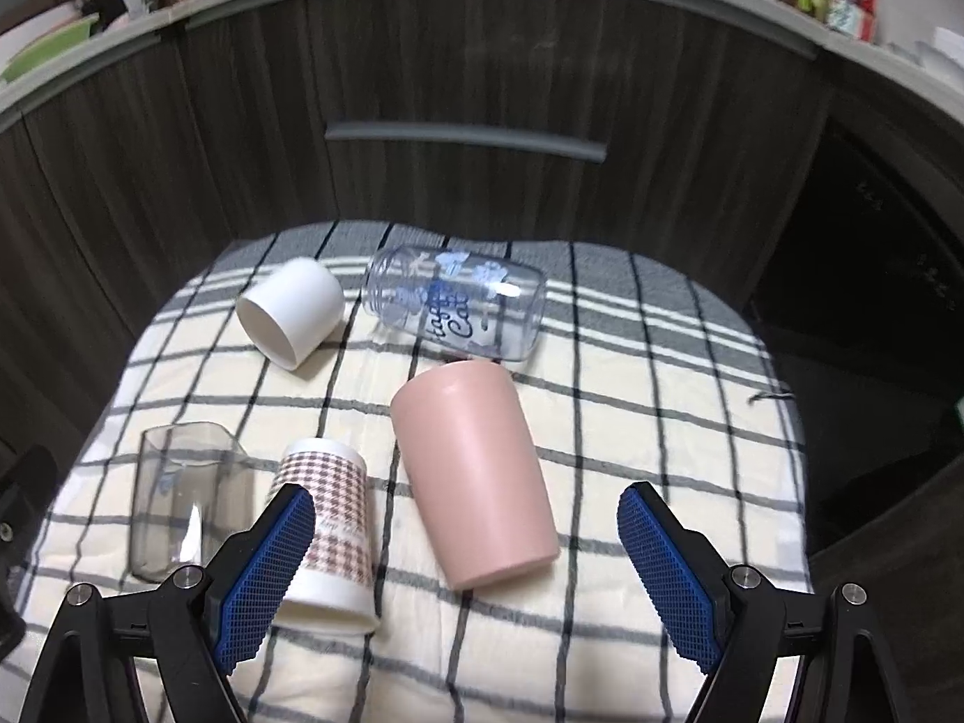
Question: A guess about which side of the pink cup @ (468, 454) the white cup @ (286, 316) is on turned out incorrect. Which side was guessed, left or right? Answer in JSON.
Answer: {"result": "right"}

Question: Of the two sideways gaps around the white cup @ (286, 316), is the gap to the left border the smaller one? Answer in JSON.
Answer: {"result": "yes"}

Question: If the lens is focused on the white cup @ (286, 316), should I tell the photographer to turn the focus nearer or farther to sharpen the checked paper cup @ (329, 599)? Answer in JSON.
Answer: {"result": "nearer"}

